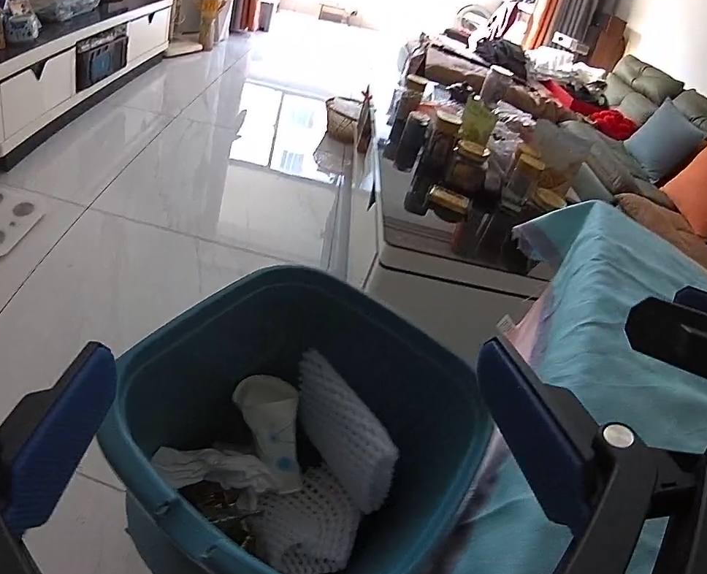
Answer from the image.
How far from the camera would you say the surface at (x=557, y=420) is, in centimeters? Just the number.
8.1
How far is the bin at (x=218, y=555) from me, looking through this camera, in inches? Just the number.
6.4
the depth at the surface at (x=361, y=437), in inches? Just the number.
10.8
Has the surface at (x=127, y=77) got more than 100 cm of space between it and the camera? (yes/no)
yes
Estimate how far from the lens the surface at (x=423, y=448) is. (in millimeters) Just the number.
305
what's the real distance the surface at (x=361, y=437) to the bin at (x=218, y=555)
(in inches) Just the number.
5.1
